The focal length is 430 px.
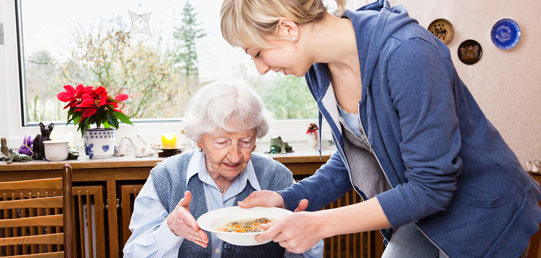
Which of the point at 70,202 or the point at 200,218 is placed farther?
the point at 70,202

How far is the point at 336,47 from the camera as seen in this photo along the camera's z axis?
111cm

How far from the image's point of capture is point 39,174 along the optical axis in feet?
7.47

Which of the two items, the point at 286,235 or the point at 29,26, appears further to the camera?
the point at 29,26

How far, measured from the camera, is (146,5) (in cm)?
284

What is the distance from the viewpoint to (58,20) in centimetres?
280

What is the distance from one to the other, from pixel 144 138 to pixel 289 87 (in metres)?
1.06

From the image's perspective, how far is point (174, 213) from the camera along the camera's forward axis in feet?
4.40

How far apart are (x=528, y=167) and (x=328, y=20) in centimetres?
201

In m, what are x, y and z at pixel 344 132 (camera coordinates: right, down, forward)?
(0.22, 0.01, 1.31)

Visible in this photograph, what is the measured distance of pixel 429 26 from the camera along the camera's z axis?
263 centimetres

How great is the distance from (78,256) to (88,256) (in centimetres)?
5

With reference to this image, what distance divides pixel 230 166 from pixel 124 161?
2.88ft

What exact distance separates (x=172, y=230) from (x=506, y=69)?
2.27 metres

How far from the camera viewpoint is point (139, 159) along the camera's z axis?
2.32m

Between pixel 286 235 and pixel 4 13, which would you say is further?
pixel 4 13

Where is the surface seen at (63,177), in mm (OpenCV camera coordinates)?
(-781, 181, 1626)

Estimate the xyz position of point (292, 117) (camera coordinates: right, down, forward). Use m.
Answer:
(0.16, -0.08, 3.01)

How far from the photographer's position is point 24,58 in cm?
276

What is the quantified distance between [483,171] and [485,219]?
0.39ft

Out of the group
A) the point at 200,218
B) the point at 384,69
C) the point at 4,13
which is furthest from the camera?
the point at 4,13

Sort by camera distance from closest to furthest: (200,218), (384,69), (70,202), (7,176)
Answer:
(384,69) < (200,218) < (70,202) < (7,176)

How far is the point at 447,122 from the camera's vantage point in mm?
939
